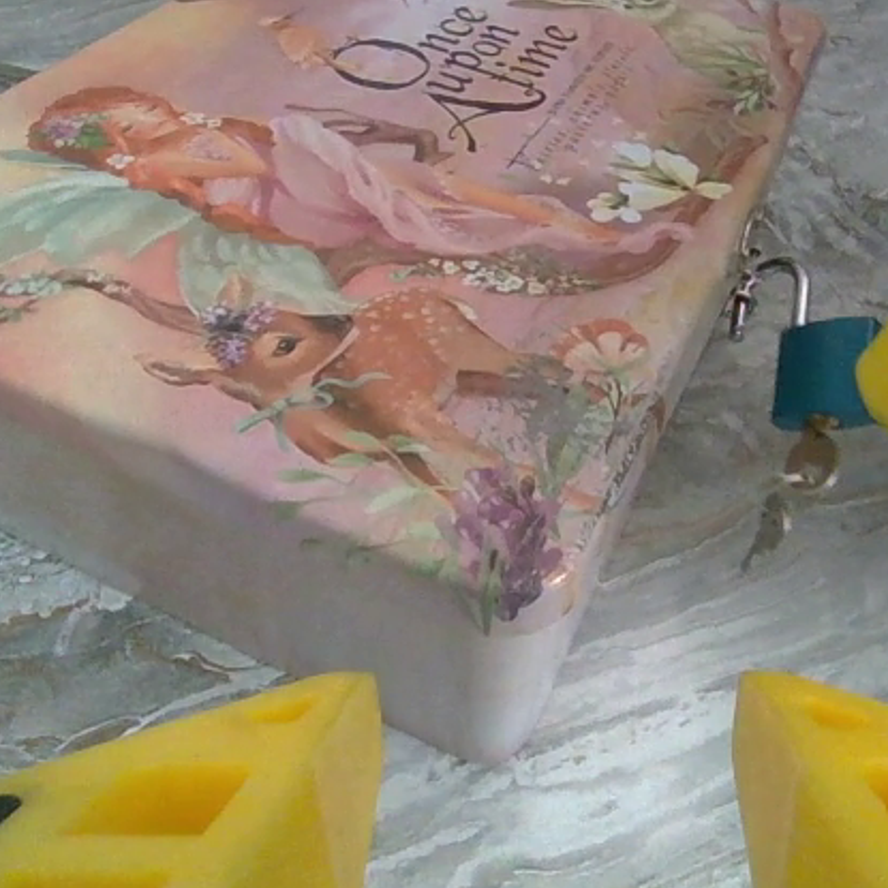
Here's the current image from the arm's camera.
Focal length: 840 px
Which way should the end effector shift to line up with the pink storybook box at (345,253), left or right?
Left, that's it.
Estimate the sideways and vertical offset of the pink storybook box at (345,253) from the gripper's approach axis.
You'd move 4.5 centimeters to the left and 2.4 centimeters up.
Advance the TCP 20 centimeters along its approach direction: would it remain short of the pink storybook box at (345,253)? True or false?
False
